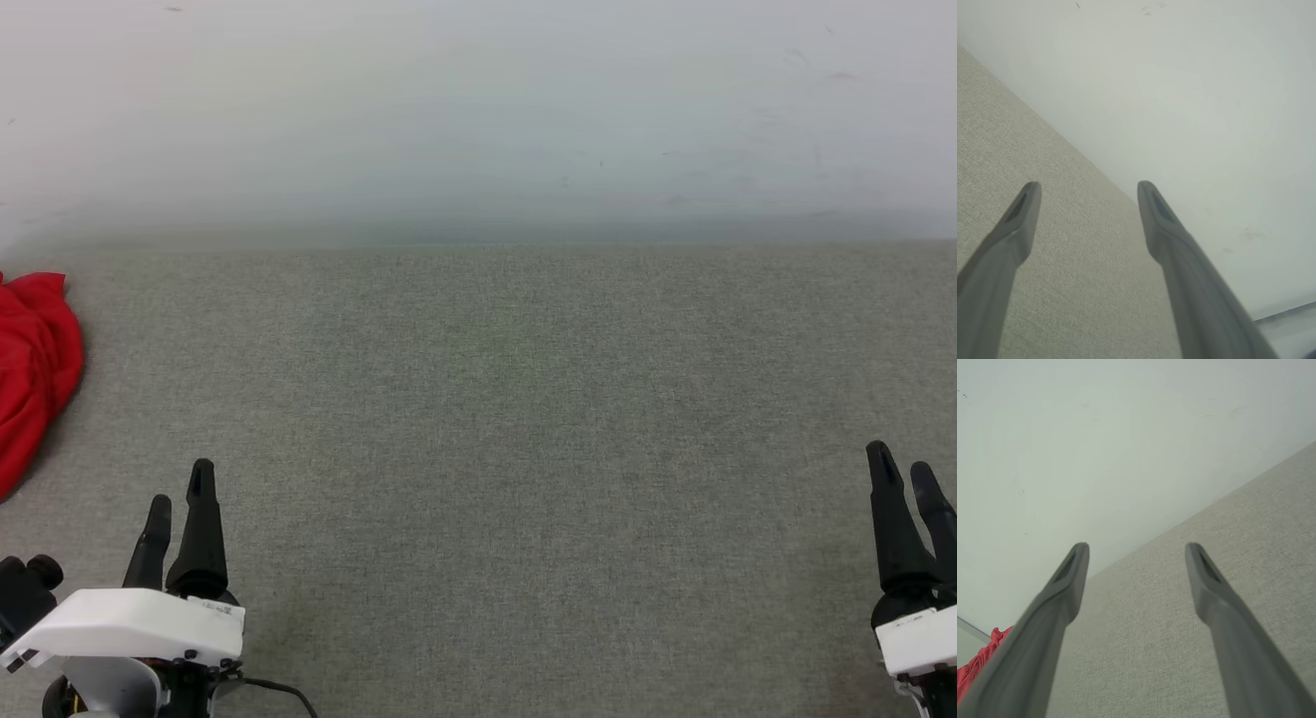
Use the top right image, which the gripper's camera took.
(1) How far does pixel (1147, 159) lie from the point of view of this shot?
Solution: Maybe 69.2 cm.
(2) How far does pixel (1206, 266) lie from the point of view of this shot?
Solution: Maybe 7.0 cm.
(3) How far does pixel (1243, 118) lie from the point of view of this shot?
Solution: Maybe 64.8 cm.
(4) How far does pixel (1098, 289) lie from the point of view of this shot?
Solution: Maybe 27.5 cm.
(5) How far does pixel (1251, 164) lie from the point of view of this shot?
Solution: Maybe 72.4 cm.
(6) How far does pixel (1002, 177) lie from the point of view of this shot?
Solution: Maybe 25.0 cm.
(7) How far away does pixel (1165, 140) sit from the point where this was shot?
Solution: Maybe 66.4 cm.
(8) Give me the direct distance from pixel (1002, 177) to pixel (1165, 140).
Solution: It's about 48.2 cm.
